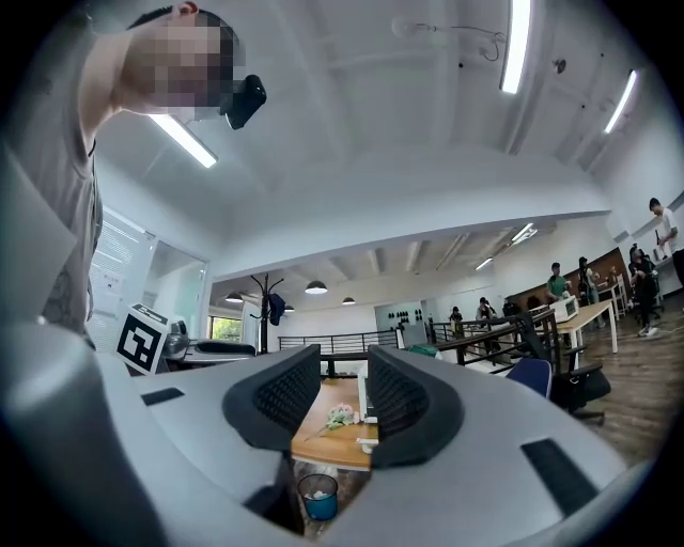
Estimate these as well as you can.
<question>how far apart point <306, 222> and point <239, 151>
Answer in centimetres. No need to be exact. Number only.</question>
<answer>156</answer>
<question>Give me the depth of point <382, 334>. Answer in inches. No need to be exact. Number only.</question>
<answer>255</answer>
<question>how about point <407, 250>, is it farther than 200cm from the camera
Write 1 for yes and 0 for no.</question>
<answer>1</answer>
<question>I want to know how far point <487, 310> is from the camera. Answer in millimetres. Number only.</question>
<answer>3449</answer>
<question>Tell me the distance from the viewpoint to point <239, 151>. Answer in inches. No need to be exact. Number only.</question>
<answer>73</answer>
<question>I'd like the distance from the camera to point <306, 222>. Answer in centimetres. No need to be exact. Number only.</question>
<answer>214</answer>
